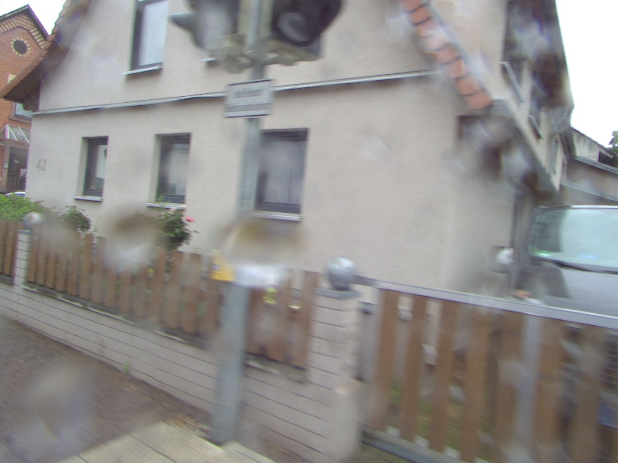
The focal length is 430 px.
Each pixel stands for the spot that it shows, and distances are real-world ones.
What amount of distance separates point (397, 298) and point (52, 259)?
342 centimetres

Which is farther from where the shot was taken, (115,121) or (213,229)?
(115,121)

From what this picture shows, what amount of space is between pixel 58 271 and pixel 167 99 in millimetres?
3044

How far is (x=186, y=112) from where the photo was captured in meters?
6.02

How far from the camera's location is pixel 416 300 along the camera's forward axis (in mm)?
3936

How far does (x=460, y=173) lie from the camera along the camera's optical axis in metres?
3.97

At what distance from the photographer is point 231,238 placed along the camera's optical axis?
5.43m

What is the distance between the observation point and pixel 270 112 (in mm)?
2531

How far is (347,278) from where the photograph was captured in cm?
248

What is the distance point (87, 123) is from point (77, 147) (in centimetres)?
48

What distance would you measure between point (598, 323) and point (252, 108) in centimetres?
219

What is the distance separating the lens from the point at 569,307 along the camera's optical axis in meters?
2.19

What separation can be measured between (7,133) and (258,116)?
23927mm

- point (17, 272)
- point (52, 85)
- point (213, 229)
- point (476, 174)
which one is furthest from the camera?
point (52, 85)

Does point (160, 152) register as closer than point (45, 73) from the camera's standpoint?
Yes

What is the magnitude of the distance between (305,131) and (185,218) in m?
2.08

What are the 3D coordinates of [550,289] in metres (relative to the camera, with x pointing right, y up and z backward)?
(1.29, -0.30, -2.17)

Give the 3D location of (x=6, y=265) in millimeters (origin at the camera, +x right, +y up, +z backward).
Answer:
(-3327, -361, -5024)

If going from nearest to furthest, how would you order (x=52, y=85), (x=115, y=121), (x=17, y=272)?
1. (x=17, y=272)
2. (x=115, y=121)
3. (x=52, y=85)

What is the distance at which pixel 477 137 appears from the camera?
439 centimetres

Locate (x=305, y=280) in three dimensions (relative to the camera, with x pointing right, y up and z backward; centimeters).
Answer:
(-3, -52, -470)

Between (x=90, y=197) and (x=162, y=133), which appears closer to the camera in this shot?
(x=162, y=133)

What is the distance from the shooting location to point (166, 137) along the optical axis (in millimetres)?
6371
